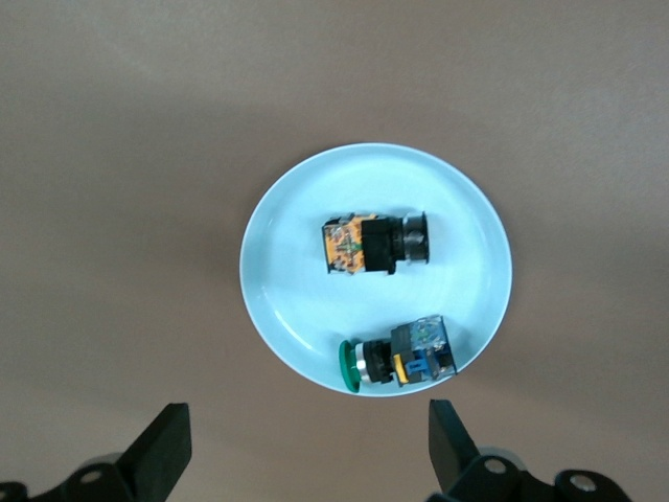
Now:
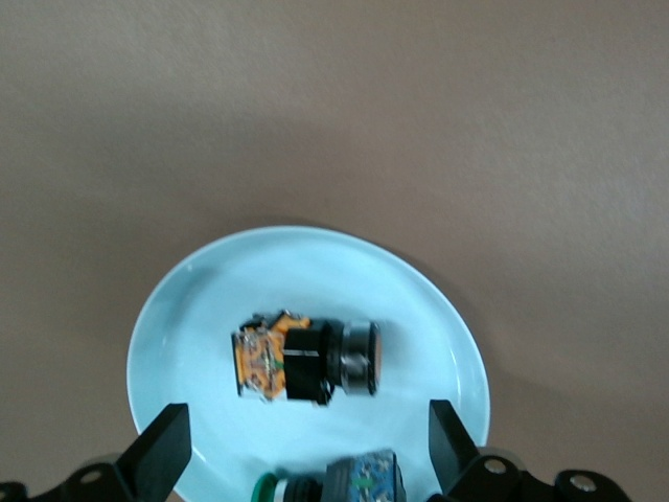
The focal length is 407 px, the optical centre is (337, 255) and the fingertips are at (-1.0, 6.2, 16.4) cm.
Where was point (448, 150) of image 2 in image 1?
[471, 77]
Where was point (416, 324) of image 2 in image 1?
[454, 214]
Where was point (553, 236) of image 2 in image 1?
[552, 138]
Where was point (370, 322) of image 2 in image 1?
[421, 212]
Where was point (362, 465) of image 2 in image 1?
[418, 326]
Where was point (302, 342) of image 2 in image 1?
[373, 227]
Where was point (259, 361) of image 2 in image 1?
[343, 245]
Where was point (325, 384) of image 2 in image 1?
[391, 259]
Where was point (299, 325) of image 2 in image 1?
[369, 218]
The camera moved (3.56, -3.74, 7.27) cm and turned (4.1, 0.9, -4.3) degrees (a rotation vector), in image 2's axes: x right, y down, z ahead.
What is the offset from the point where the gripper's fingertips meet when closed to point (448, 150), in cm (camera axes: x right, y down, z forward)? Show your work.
In image 1: (471, 77)
Lens distortion: small
Corrected for the turn = (471, 77) rotated by (-4.1, -0.9, 4.3) degrees = (472, 121)
Shift in y = 121 - 150 = -29 px
Pixels from centre = 121 - 255 = -134 px
Depth = (focal length * move down - pixels from centre * move ahead) / shift = (407 * (-3.74) - (-134) * 7.27) / (-29) = (-1522.18 - (-974.18)) / (-29) = -548 / (-29) = 18.9 cm
Right of the camera = (x - centre x) * depth / focal length = (448 - 337) * 18.9 / 407 = 5.2 cm
Down from the camera = (y - centre y) * depth / focal length = (150 - 255) * 18.9 / 407 = -4.9 cm
Offset = (right, down, depth) - fingertips = (5.2, -4.9, 18.9) - (-1.0, 6.2, 16.4) = (6.2, -11.1, 2.5) cm
Between the fingers? no
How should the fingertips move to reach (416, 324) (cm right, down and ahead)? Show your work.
In image 1: (454, 214)
Lens distortion: small
Corrected for the turn = (454, 214) rotated by (-4.1, -0.9, 4.3) degrees = (448, 252)
Shift in y = 252 - 324 = -72 px
Pixels from centre = 252 - 255 = -3 px
Depth = (focal length * move down - pixels from centre * move ahead) / shift = (407 * (-3.74) - (-3) * 7.27) / (-72) = (-1522.18 - (-21.81)) / (-72) = -1500.37 / (-72) = 20.8 cm
Right of the camera = (x - centre x) * depth / focal length = (416 - 337) * 20.8 / 407 = 4.0 cm
Down from the camera = (y - centre y) * depth / focal length = (324 - 255) * 20.8 / 407 = 3.5 cm
Offset = (right, down, depth) - fingertips = (4.0, 3.5, 20.8) - (-1.0, 6.2, 16.4) = (5.0, -2.7, 4.4) cm
Between the fingers? no
